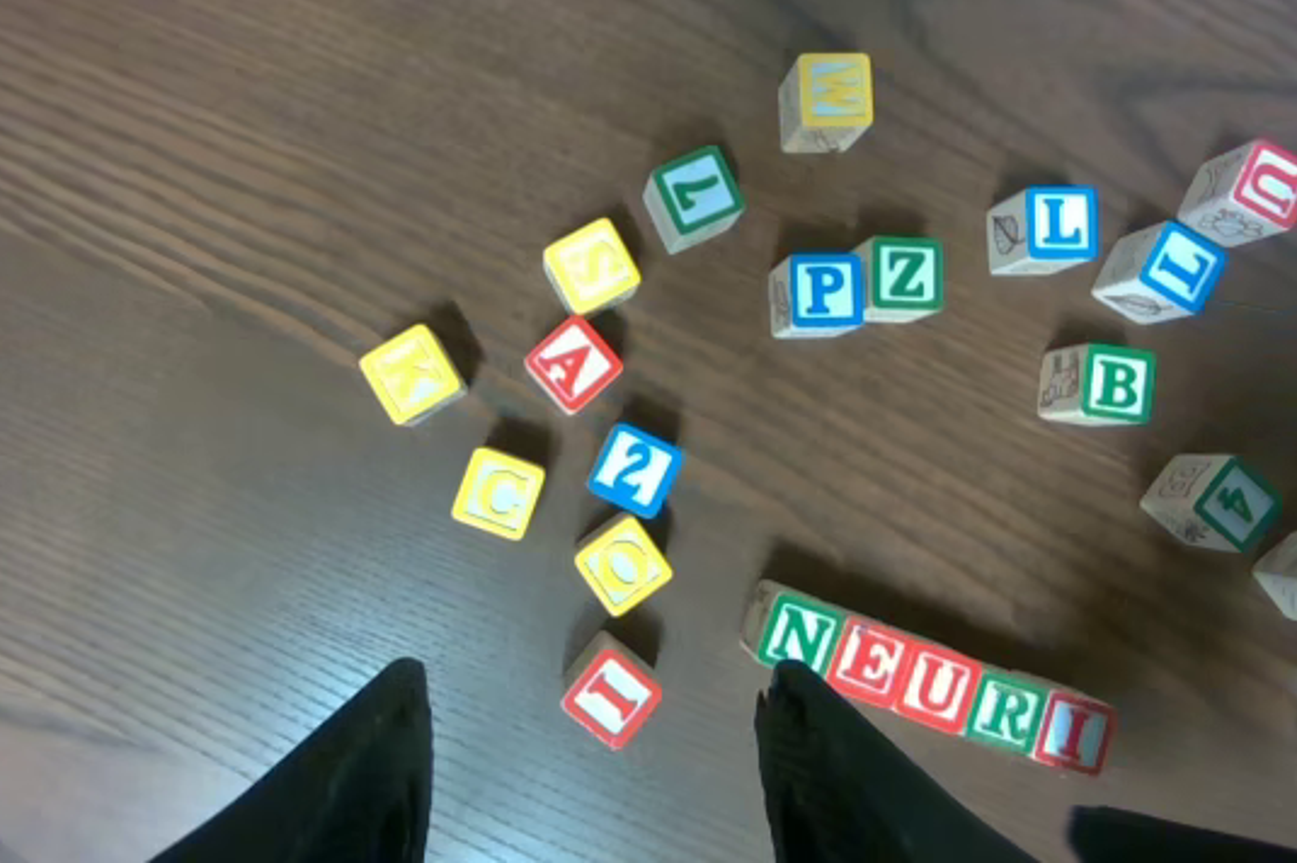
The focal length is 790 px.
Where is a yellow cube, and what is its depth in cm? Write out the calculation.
Location: (500, 488)
Edges: (487, 529), (511, 456)
Apparent size = √((511 − 487)² + (529 − 456)²) = 77 px
Actual size ≈ 3.0 cm
Depth = focal length × actual size ÷ apparent size = 790 × 3.0 ÷ 77 = 30.8 cm
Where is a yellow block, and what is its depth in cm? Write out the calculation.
Location: (408, 369)
Edges: (376, 396), (448, 355)
Apparent size = √((448 − 376)² + (396 − 355)²) = 83 px
Actual size ≈ 3.2 cm
Depth = focal length × actual size ÷ apparent size = 790 × 3.2 ÷ 83 = 30.5 cm
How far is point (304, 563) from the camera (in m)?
0.335
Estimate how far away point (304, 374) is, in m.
0.337
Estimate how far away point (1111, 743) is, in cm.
35.0
